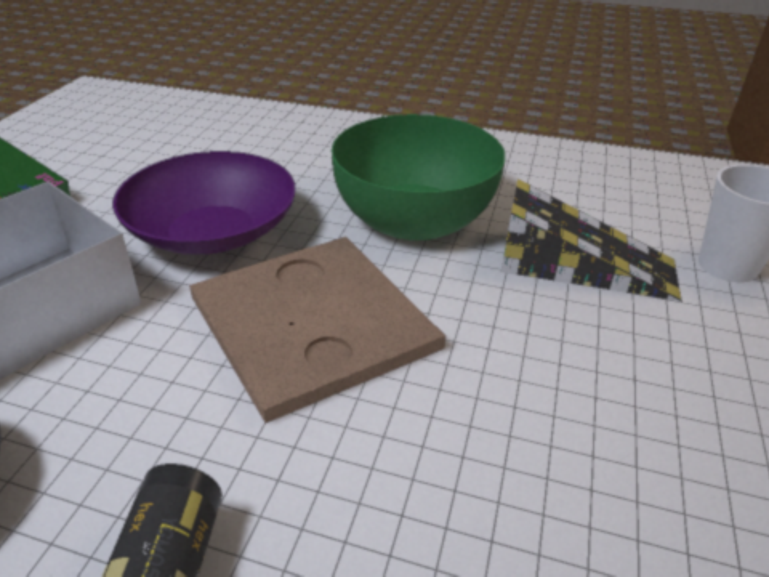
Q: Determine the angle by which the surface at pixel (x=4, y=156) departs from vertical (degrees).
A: ~75°.
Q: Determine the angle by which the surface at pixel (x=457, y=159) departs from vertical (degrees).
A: ~24°.
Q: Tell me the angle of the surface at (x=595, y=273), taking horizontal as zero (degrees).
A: ~90°.
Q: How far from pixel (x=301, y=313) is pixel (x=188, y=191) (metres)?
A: ~0.252 m.
